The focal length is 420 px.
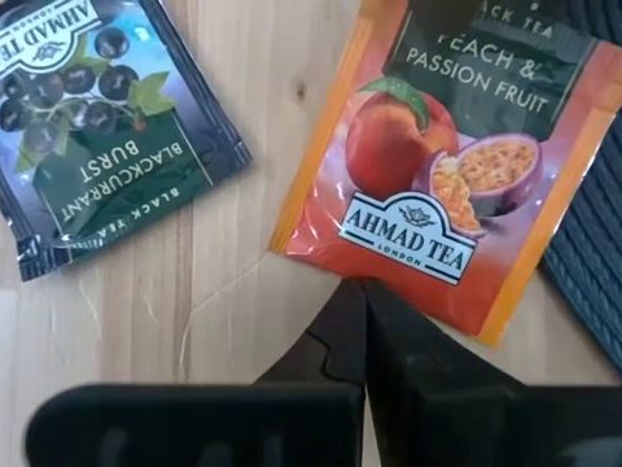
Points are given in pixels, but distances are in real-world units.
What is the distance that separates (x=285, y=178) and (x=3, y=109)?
78 millimetres

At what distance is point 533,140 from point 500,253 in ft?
0.088

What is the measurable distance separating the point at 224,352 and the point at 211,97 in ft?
0.221

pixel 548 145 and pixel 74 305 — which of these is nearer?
pixel 548 145

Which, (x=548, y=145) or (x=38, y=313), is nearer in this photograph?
(x=548, y=145)

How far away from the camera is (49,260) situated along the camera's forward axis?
0.110 m

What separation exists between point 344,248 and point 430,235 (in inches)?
0.85

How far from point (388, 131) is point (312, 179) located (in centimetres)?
2.2

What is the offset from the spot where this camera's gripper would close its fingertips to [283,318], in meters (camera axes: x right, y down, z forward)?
(-0.022, 0.004, 0.001)

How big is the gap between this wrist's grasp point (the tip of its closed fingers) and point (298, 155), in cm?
4.4

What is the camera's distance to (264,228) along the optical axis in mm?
112

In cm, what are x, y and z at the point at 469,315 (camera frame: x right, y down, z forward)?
(3.9, 2.0, 10.2)

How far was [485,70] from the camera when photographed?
0.093 metres

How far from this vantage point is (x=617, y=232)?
10.5cm

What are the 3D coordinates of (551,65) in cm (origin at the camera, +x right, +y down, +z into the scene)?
(5.3, -3.7, 9.0)

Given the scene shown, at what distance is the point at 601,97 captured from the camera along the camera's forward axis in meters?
0.090

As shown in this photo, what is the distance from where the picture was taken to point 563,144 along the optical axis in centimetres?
9.2

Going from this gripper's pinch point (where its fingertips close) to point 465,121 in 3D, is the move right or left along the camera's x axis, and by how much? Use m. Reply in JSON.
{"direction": "right", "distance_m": 0.021}

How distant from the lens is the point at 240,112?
11.6 centimetres

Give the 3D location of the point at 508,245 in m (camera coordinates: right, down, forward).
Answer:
(0.047, 0.003, 0.098)

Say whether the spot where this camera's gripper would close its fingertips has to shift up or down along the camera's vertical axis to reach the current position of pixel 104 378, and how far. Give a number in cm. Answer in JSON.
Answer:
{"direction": "down", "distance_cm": 1.9}

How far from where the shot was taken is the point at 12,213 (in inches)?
4.43

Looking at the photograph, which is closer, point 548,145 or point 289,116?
point 548,145

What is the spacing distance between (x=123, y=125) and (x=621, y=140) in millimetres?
132

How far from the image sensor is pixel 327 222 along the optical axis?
0.349 feet
